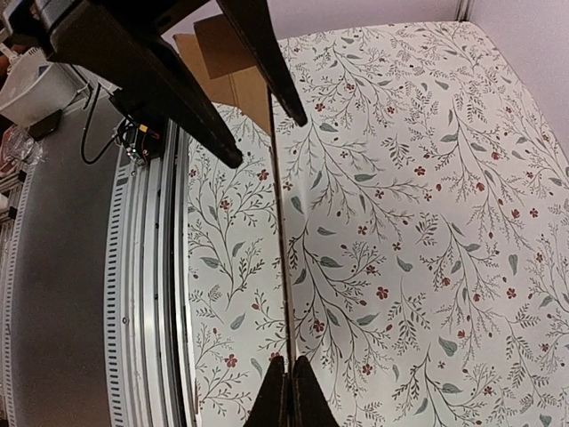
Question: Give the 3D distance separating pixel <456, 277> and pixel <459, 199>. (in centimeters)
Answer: 12.1

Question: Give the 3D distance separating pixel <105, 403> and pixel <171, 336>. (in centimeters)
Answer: 19.0

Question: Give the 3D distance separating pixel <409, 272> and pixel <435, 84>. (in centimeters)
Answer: 36.8

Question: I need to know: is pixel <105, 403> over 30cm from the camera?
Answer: Yes.

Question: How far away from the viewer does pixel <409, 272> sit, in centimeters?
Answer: 38.9

